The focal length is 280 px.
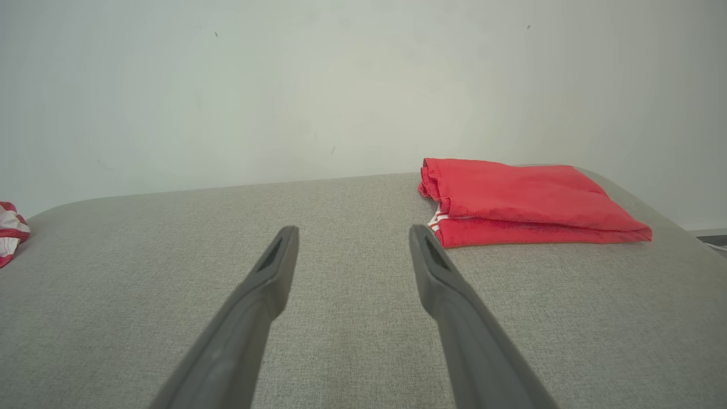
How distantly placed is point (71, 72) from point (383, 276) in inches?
29.72

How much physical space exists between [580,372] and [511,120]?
0.482 meters

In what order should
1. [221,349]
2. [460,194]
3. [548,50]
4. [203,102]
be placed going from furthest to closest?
[203,102], [548,50], [460,194], [221,349]

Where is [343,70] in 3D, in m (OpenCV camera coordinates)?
(-0.036, -0.245, 0.515)

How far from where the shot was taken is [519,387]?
5.3cm

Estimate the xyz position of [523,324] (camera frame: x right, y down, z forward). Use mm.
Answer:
(118, 89, 201)

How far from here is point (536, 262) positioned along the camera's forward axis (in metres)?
0.250

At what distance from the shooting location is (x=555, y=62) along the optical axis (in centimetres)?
48.6

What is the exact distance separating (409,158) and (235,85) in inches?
14.76

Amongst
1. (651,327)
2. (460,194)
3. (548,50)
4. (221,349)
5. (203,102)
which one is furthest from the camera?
(203,102)

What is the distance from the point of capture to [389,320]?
21.5cm

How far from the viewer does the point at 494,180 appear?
33.5cm

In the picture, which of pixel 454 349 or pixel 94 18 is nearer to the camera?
pixel 454 349

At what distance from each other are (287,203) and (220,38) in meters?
0.357

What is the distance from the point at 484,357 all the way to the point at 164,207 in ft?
1.591

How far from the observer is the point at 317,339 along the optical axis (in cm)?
20.8

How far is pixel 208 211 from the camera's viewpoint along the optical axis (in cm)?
38.6

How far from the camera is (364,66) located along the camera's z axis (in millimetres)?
510

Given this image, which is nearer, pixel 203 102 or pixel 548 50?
pixel 548 50

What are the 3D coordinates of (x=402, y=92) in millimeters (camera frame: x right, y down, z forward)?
(76, -209, 529)

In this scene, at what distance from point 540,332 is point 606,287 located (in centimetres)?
8.2

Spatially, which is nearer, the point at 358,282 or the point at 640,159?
the point at 358,282

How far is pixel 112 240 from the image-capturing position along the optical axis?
0.344 meters
